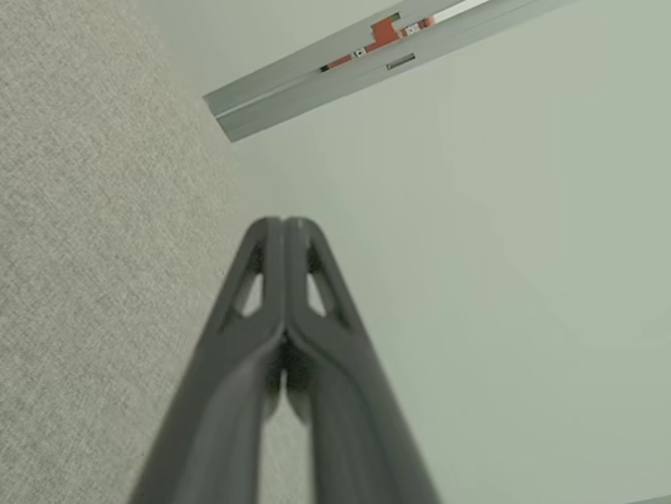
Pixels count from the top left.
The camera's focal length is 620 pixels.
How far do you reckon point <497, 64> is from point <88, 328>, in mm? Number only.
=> 630
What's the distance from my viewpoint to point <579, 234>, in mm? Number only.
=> 866
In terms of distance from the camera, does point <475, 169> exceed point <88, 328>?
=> yes
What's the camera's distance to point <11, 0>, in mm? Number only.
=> 246
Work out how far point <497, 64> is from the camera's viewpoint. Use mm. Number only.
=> 735
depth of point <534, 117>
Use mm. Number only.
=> 771
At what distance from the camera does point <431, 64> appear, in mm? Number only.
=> 737
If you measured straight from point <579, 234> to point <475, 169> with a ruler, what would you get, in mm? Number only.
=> 176
